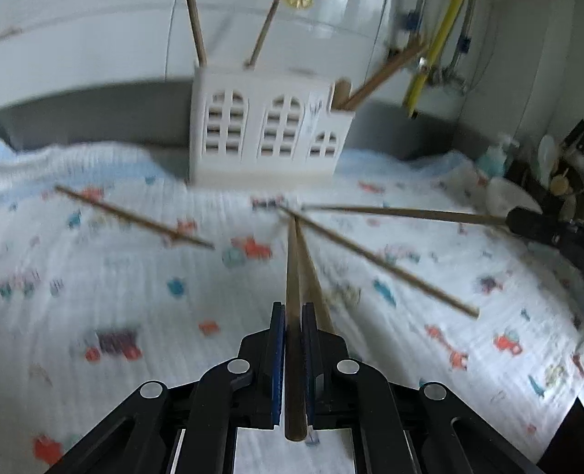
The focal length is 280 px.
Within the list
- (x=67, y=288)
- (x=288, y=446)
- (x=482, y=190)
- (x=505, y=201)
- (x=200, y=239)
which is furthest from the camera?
(x=482, y=190)

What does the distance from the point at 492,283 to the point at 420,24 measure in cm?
43.5

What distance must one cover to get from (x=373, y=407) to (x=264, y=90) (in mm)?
278

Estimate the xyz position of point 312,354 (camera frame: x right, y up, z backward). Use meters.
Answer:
(0.007, -0.038, -0.087)

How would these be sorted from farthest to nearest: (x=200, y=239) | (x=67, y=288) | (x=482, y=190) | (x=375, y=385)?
(x=482, y=190) → (x=200, y=239) → (x=67, y=288) → (x=375, y=385)

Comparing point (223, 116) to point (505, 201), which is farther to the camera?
point (505, 201)

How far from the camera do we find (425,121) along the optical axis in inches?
20.34

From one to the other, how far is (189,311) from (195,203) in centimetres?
14.0

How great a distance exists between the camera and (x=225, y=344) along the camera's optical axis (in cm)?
17.4

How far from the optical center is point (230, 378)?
0.07 metres

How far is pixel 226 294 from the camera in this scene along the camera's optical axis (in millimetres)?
206

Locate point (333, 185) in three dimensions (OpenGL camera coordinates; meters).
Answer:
(0.057, 0.071, -0.383)

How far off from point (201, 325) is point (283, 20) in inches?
15.93

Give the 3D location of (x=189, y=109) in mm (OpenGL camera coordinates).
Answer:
(-141, 175, -342)

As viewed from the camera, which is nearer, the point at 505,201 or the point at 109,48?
the point at 109,48

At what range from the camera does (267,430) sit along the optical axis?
134mm

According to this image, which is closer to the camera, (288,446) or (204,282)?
(288,446)

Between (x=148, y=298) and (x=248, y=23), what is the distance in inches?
14.54

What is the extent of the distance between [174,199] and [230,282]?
0.438 ft

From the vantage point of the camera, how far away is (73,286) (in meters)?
0.17

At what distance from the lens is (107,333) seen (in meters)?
0.16

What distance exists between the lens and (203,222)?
269 mm

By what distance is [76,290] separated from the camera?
172 millimetres
